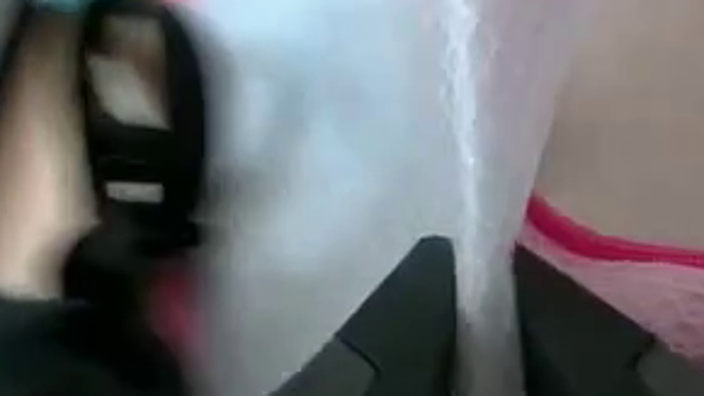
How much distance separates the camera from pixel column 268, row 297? Its depth is about 7.8 in.
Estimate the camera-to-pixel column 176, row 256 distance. 8.8 in from the camera.
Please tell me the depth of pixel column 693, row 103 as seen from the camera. 5.4 in or so.
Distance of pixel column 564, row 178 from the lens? Close to 6.1 in.
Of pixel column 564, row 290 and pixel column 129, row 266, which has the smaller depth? Pixel column 564, row 290, I think.
